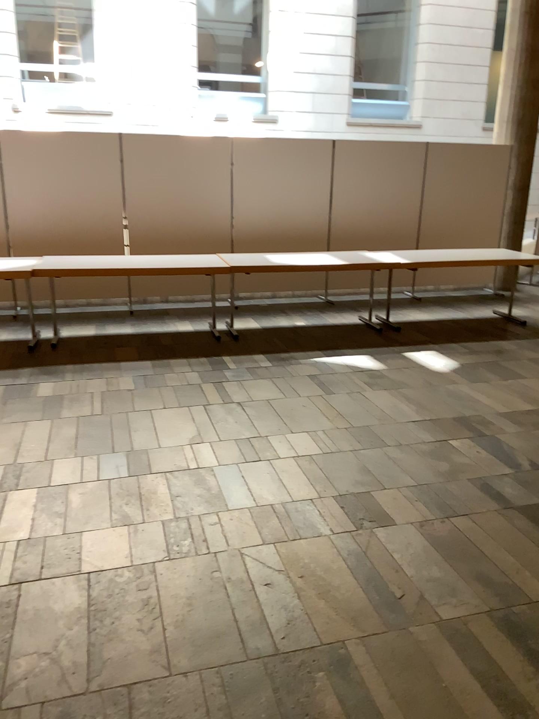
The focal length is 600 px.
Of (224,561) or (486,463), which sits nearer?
(224,561)

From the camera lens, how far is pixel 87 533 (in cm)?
261

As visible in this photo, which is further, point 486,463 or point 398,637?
point 486,463

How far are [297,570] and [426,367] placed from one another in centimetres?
289

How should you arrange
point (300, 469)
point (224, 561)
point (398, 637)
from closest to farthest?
1. point (398, 637)
2. point (224, 561)
3. point (300, 469)

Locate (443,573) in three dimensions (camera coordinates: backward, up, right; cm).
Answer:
(-239, -89, 70)

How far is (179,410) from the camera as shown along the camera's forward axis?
399cm

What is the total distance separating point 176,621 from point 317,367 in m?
2.99

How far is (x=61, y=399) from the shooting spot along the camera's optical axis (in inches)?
163

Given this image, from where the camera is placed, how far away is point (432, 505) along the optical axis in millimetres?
2883

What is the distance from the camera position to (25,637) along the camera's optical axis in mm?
2039

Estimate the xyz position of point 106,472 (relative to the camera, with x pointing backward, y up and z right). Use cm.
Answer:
(-316, -64, -86)

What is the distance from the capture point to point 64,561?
2430mm

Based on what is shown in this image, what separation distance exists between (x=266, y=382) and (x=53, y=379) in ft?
5.32

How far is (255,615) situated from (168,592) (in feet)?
1.16

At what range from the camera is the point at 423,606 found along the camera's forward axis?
2199mm

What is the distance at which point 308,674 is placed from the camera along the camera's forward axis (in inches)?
74.6

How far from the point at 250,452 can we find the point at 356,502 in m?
0.76

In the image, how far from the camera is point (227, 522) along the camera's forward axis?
2.73 meters

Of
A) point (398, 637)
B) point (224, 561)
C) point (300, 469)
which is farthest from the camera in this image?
point (300, 469)

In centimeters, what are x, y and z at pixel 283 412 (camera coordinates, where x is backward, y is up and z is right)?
(-397, -41, 10)

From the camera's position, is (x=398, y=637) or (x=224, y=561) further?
(x=224, y=561)

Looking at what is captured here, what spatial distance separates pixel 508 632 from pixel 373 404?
7.05ft
